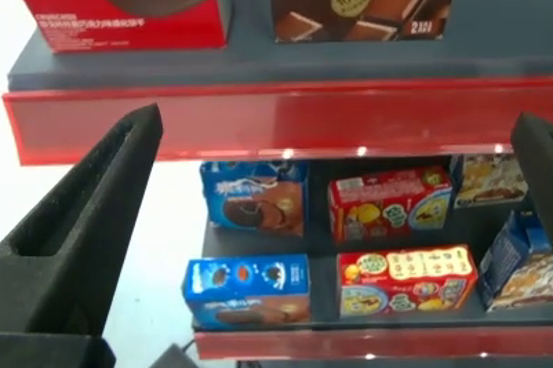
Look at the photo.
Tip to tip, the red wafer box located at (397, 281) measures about fifteen centimetres.
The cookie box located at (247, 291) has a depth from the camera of forty-eight centimetres.
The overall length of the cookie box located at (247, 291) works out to thirteen centimetres.
